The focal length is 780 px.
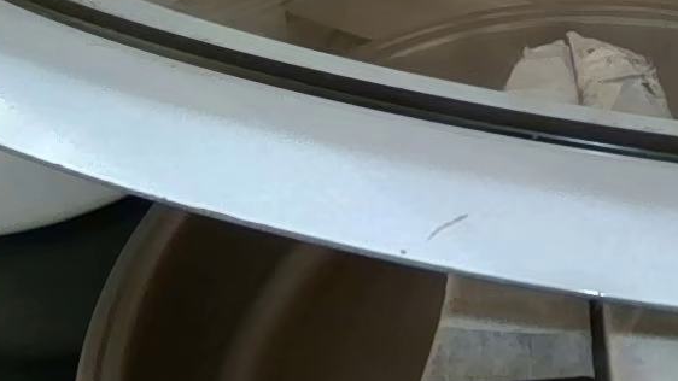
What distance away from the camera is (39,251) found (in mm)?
519

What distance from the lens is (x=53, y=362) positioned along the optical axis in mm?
436

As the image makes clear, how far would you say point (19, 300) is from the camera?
0.482 m

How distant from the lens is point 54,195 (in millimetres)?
507

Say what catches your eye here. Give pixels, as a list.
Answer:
- lid (507, 212)

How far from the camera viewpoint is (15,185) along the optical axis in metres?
0.499

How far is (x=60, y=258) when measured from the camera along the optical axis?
505 millimetres
